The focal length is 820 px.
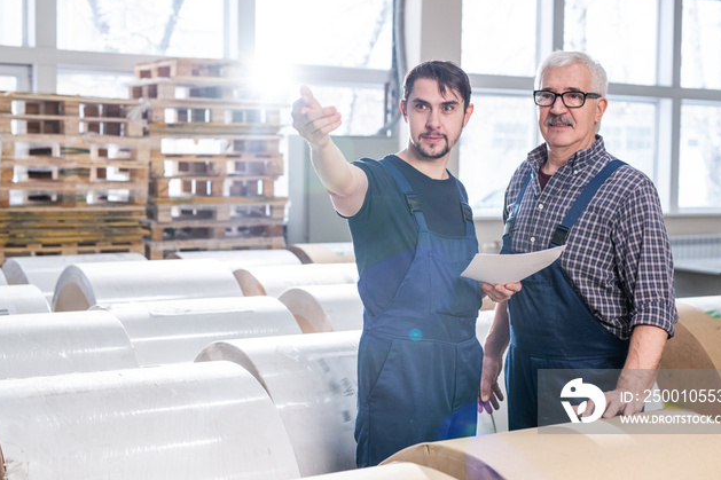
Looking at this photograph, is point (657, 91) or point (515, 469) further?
point (657, 91)

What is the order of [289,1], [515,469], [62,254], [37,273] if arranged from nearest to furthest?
1. [515,469]
2. [37,273]
3. [62,254]
4. [289,1]

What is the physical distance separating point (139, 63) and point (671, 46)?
6927 millimetres

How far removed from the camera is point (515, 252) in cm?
275

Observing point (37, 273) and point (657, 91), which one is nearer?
point (37, 273)

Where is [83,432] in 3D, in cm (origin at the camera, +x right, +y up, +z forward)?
(-68, -47, 201)

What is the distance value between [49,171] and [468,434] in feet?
14.4

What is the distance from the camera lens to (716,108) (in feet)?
36.7

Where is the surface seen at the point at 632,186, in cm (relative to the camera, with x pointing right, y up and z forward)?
(81, 16, 245)

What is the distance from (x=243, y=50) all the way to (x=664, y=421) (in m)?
6.51

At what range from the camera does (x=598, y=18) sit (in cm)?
1022

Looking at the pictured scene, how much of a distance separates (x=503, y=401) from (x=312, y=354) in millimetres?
761

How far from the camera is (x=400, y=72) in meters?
8.48

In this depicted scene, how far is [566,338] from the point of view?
255 cm

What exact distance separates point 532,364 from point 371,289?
648 mm

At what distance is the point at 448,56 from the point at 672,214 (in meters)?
4.00

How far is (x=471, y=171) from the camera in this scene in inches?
377

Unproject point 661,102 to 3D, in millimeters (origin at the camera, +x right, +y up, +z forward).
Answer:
(3900, 1780, 10670)

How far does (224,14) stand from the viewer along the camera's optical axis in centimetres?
799

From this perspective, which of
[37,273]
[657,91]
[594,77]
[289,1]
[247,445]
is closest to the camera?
[247,445]

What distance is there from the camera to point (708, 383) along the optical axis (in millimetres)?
3343

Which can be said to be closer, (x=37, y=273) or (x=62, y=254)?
(x=37, y=273)

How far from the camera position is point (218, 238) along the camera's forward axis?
6.21 meters
